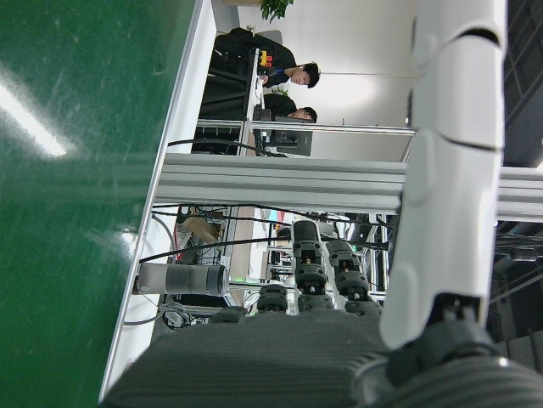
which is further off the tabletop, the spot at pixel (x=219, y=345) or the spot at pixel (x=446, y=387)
the spot at pixel (x=446, y=387)
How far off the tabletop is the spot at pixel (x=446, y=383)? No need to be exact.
142 millimeters
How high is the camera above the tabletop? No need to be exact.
114 millimeters
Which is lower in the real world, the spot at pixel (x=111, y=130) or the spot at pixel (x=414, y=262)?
the spot at pixel (x=111, y=130)
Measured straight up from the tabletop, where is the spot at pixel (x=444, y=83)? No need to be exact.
141 millimeters
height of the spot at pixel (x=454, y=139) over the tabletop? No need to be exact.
142 millimeters
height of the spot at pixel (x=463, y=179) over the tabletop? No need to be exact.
144 millimeters
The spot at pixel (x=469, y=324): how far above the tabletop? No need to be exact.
146 millimeters
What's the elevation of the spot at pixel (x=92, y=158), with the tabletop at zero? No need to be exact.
0 millimeters
